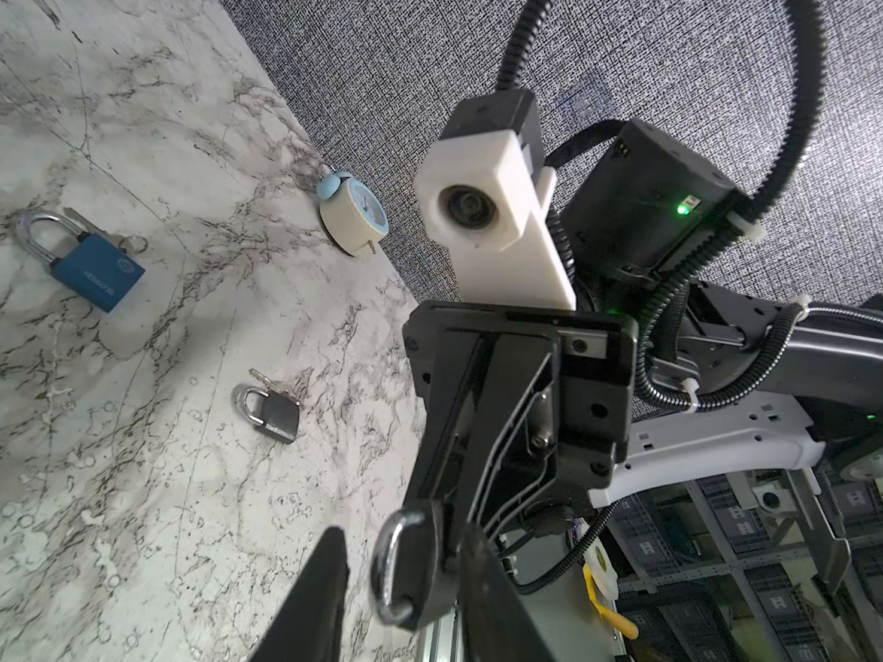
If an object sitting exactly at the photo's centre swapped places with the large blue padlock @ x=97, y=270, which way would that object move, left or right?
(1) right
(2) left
(2)
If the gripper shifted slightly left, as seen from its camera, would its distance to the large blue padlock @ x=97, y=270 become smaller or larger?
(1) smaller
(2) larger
(1)
